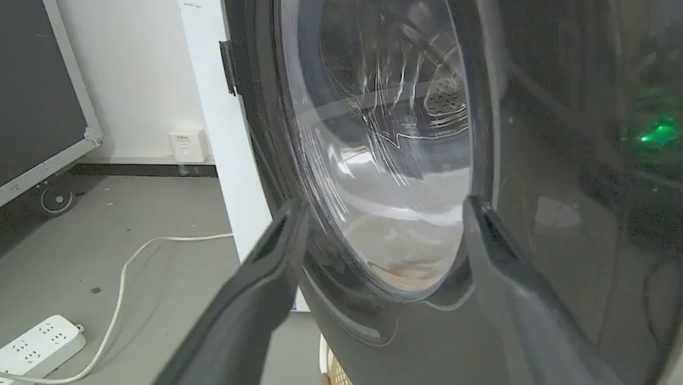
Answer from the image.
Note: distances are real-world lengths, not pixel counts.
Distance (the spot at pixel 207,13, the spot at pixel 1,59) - 74.2 cm
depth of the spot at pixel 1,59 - 90.1 cm
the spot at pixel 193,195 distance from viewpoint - 118.2 cm
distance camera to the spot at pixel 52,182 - 112.3 cm
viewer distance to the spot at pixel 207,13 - 46.1 cm
